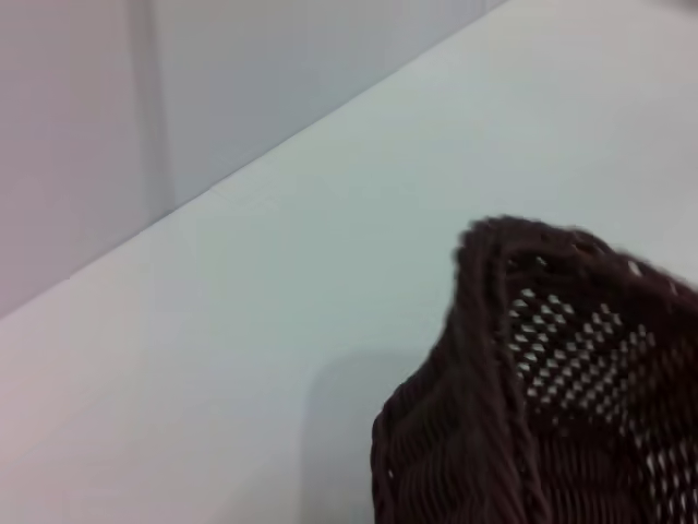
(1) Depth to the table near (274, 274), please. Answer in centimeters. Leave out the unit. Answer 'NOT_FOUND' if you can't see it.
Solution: 42.3
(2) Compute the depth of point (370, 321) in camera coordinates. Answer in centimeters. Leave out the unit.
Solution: 40.4
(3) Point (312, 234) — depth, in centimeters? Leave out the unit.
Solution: 44.8
